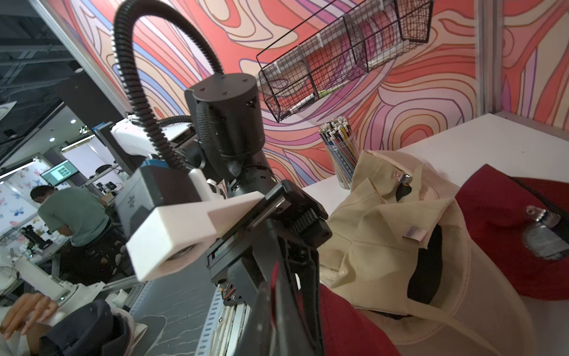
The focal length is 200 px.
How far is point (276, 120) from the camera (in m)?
0.527
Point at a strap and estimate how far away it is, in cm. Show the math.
Pixel: (423, 310)
Edge pixels: (406, 302), (488, 342)
Size in pixels = √((488 − 406)² + (342 − 302)²) = 91 px
Real size ≈ 9.8 cm
Distance from the camera = focal length × real size ÷ size in pixels = 200 × 9.8 ÷ 91 = 21.5 cm
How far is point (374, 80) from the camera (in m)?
0.588
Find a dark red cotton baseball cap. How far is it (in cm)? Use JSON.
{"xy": [492, 199], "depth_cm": 31.8}
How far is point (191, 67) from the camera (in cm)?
61.4
